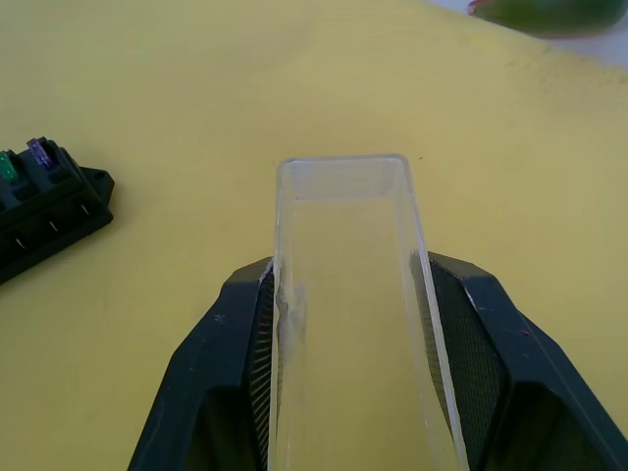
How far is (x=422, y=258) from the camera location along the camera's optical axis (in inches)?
3.63

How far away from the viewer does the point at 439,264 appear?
84 mm

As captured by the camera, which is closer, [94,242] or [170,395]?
[170,395]

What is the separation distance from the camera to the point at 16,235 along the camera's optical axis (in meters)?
0.165

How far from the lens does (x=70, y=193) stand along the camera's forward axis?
0.172 m

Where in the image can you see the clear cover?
[353, 294]

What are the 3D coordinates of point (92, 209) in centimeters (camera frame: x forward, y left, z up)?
(18.2, 10.4, 1.3)

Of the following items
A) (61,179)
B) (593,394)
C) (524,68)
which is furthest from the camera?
(524,68)

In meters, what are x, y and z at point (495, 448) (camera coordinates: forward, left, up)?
(0.062, -0.029, -0.034)

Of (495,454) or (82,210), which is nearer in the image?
(495,454)

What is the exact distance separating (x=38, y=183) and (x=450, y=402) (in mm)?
183

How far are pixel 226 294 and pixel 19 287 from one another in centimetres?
15.3

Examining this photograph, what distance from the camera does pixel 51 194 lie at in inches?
6.61

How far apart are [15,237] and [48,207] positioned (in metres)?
0.018

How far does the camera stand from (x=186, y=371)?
0.061 metres

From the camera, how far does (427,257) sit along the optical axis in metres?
0.090

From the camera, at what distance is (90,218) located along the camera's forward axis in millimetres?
183
